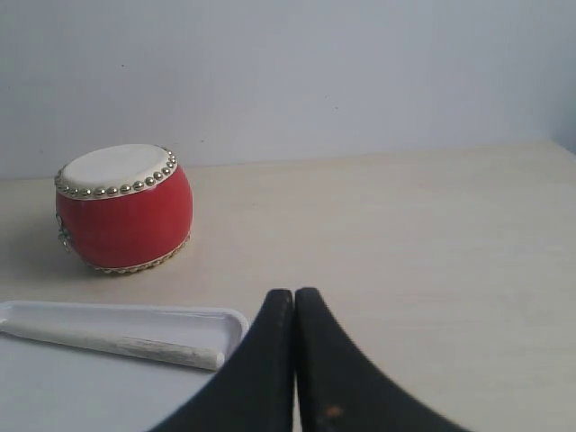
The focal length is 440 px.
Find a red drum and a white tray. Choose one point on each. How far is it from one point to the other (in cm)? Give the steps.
Red drum: at (122, 195), depth ≈ 41.8 cm
White tray: at (60, 389), depth ≈ 33.5 cm
Offset in the image plane ≈ 14.6 cm
Depth offset = 41.8 - 33.5 = 8.3 cm
Distance = √(offset in the image plane² + depth offset²) = √(14.6² + 8.3²) = 16.8 cm
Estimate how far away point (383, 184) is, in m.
0.607
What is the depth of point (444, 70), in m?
0.641
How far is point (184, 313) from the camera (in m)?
0.396
